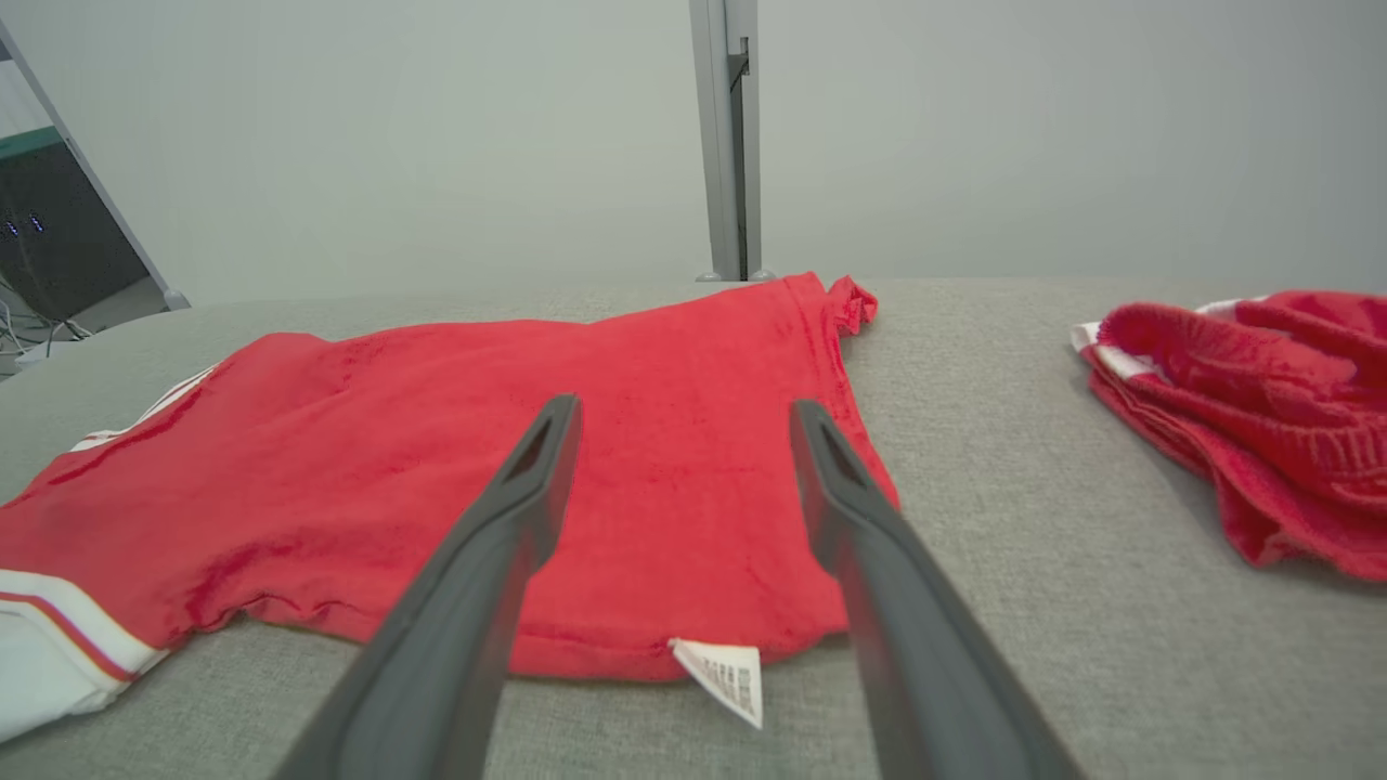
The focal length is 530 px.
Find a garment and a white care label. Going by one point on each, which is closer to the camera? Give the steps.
Garment: pixel (1244, 380), depth ~ 17.6 cm
White care label: pixel (724, 664), depth ~ 14.3 cm
Comparison: 14.3 < 17.6
Answer: white care label
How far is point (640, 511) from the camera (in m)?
0.19
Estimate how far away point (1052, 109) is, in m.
0.53
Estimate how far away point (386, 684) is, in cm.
5.6
